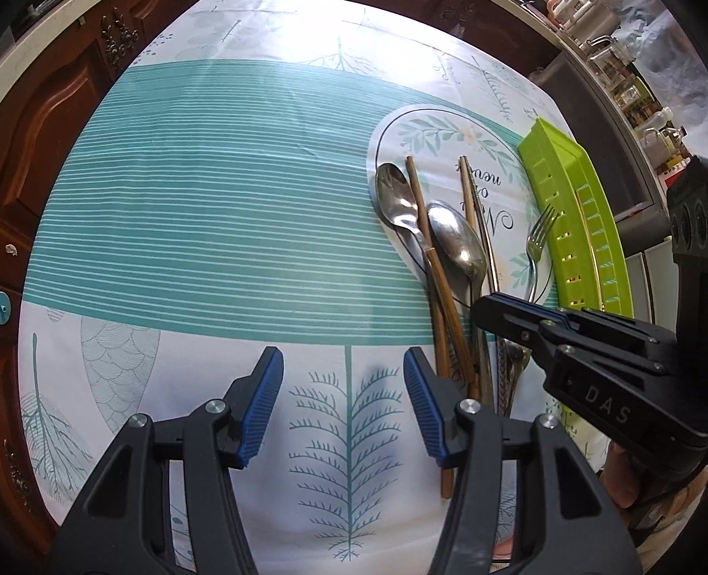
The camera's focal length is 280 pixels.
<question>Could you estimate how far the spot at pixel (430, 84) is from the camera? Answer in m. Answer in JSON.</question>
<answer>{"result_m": 0.23}</answer>
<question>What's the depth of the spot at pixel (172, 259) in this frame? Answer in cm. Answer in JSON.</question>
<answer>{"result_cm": 13}</answer>
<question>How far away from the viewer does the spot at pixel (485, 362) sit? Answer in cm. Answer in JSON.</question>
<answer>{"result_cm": 16}</answer>
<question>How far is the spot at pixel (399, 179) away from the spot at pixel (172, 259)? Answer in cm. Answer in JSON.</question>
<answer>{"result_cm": 14}</answer>
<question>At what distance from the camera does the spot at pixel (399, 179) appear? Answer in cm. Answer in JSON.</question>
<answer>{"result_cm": 17}</answer>
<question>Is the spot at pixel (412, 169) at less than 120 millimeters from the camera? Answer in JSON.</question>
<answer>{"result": false}</answer>
